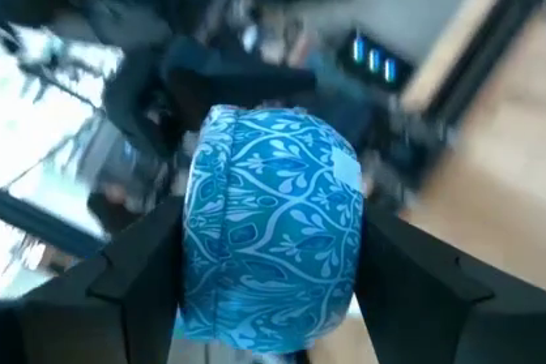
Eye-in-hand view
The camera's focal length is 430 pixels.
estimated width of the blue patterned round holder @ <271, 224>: 4 cm
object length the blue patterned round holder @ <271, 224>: 6 cm
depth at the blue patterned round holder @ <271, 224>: 8 cm
